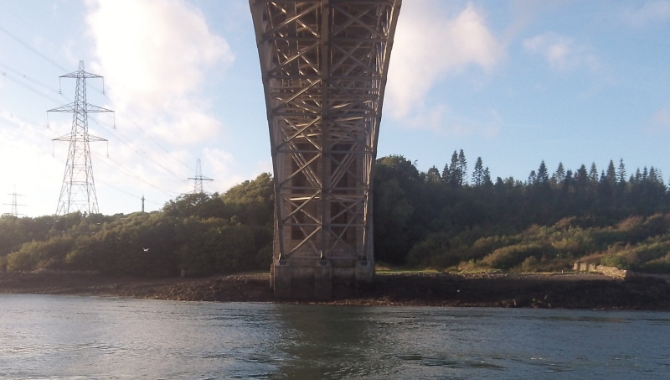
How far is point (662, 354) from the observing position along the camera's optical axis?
1939 cm

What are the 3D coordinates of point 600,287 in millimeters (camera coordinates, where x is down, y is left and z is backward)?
(4800, -13096, -35375)

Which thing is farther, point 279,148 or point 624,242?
point 624,242

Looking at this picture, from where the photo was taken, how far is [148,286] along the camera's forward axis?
141 ft

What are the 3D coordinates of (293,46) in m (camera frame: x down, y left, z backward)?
(-6.30, 1.82, -31.50)

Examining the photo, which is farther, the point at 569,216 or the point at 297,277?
the point at 569,216

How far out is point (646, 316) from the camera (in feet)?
98.1

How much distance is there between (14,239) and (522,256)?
125 feet

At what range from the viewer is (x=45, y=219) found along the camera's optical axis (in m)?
58.5

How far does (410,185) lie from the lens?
232 feet

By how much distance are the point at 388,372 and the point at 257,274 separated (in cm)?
2873

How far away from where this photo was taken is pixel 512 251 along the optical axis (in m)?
49.0

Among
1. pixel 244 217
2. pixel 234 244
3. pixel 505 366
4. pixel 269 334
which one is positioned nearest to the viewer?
pixel 505 366

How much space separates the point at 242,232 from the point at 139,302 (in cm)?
1585

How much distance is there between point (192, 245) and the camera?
49625 mm

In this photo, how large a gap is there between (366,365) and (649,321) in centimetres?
1527

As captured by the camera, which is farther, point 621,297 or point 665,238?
point 665,238

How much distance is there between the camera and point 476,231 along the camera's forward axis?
60969mm

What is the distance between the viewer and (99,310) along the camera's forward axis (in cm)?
3081

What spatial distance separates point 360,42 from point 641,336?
13793 mm

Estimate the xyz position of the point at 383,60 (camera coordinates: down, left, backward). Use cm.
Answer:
(-482, -183, -2673)

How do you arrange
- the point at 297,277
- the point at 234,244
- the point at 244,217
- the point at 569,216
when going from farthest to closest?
the point at 569,216 > the point at 244,217 > the point at 234,244 > the point at 297,277

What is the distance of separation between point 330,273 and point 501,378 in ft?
73.8
